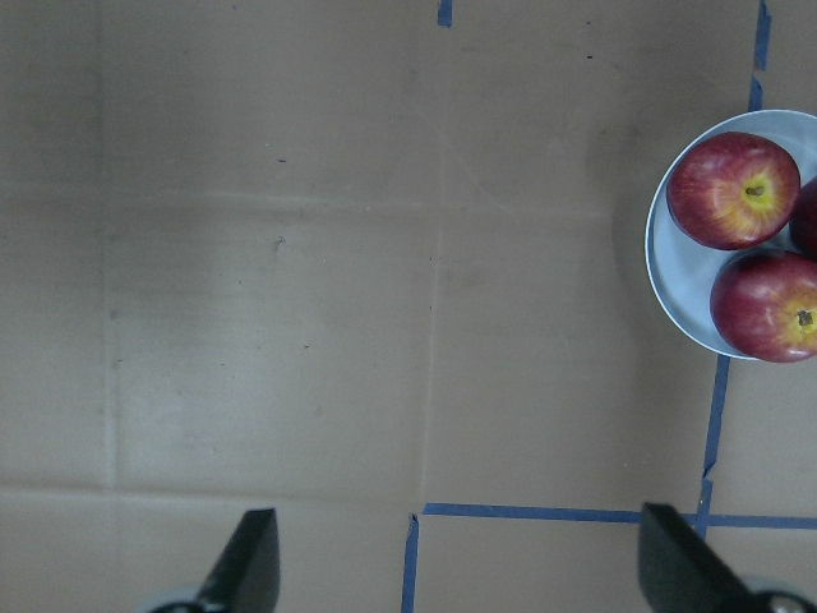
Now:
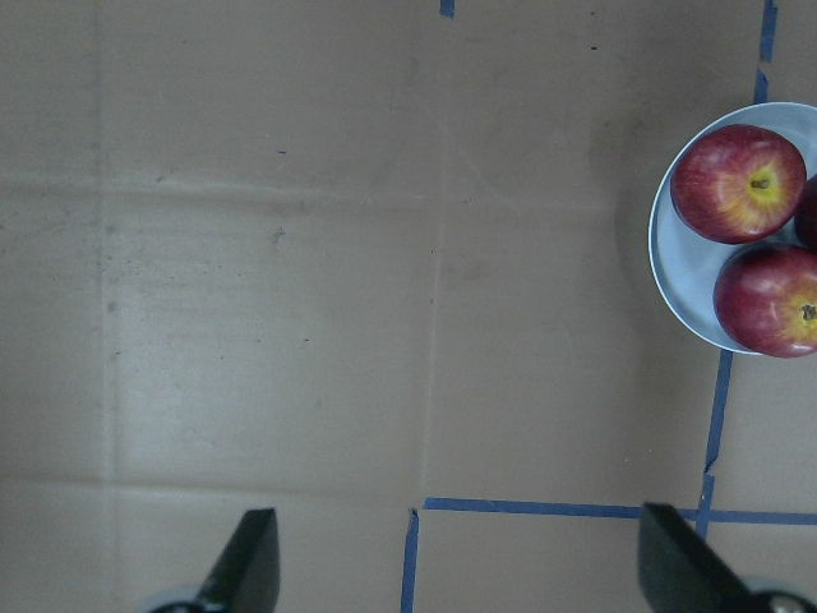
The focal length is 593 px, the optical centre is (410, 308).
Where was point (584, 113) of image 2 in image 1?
[580, 121]
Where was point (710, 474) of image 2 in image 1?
[708, 479]
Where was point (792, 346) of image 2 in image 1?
[788, 351]
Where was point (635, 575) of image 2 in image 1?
[634, 579]
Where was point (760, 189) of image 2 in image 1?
[754, 196]
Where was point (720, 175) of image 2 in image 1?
[715, 182]
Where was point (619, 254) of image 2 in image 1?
[616, 261]
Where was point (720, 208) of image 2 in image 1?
[715, 215]
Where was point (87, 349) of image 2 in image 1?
[89, 356]
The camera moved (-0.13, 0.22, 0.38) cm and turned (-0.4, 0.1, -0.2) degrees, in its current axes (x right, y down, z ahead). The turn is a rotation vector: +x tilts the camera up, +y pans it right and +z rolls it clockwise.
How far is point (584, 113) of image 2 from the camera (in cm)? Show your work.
Match in image 1: (580, 121)
Lens distortion: small
Corrected for the turn = (580, 121) rotated by (0.4, -0.1, 0.2) degrees = (580, 117)
Shift in x = 580 - 584 = -4 px, too small to triangulate
Depth by eye ≈ 43.5 cm
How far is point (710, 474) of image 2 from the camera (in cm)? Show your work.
Match in image 1: (708, 479)
Lens distortion: small
Corrected for the turn = (708, 479) rotated by (0.4, -0.1, 0.2) degrees = (706, 475)
Shift in x = 706 - 710 = -4 px, too small to triangulate
Depth by eye ≈ 48.0 cm
